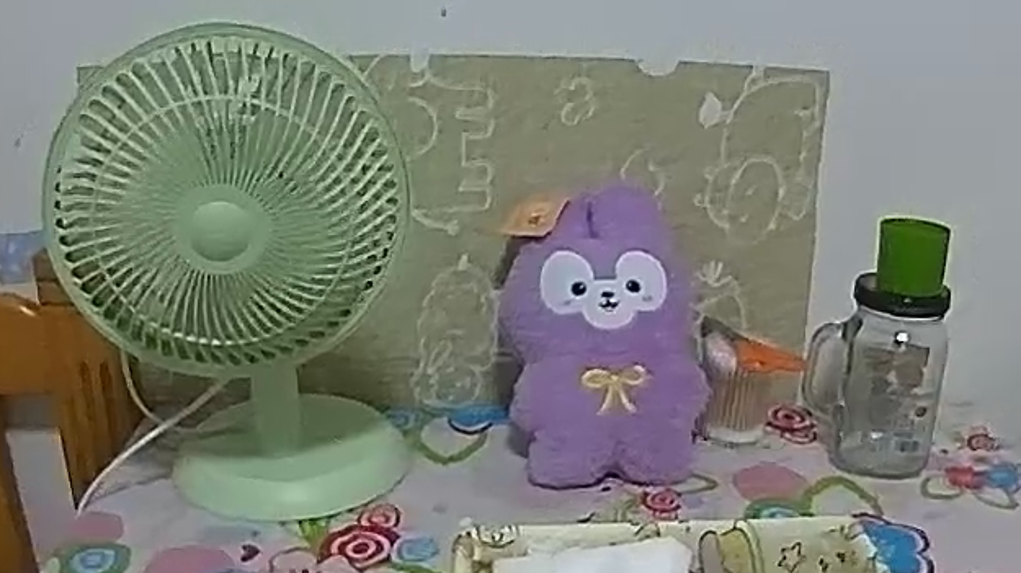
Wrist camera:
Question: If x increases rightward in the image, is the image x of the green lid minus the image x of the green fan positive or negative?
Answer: positive

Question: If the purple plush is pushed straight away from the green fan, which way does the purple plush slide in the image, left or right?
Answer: right

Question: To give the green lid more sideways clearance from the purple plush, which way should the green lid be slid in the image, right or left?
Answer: right

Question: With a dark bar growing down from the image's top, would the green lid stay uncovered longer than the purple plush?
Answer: no

